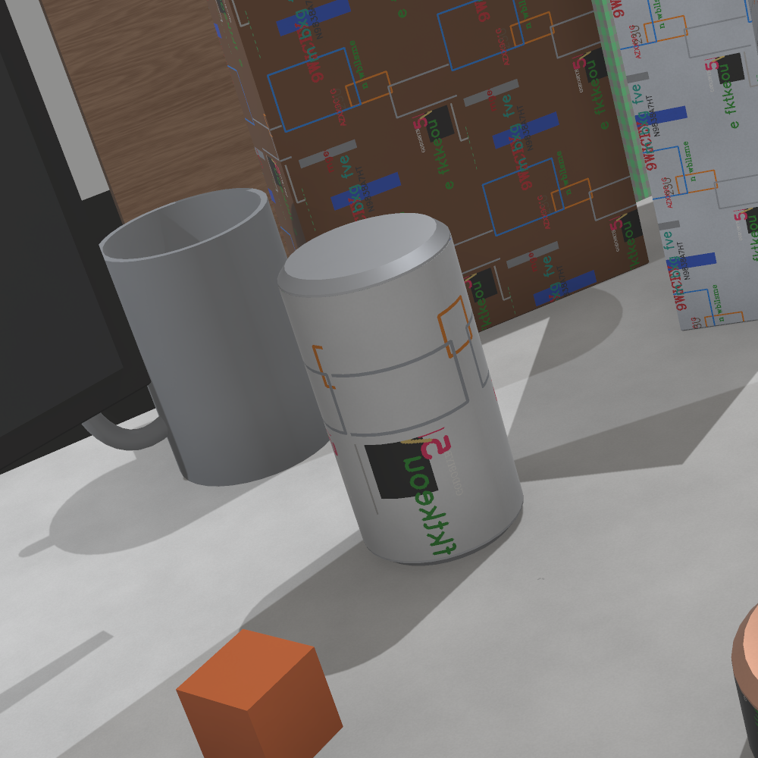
the block at column 261, row 700 camera depth (inches): 18
camera range gap the mug at column 214, row 339 over the can at column 403, row 387 (inches): 4
far object the point at column 306, row 648 vs the point at column 302, row 17: point at column 302, row 17
depth of the point at column 303, row 370 (inches): 26
true distance the point at column 494, row 175 to the block at column 261, row 700 (inches): 14
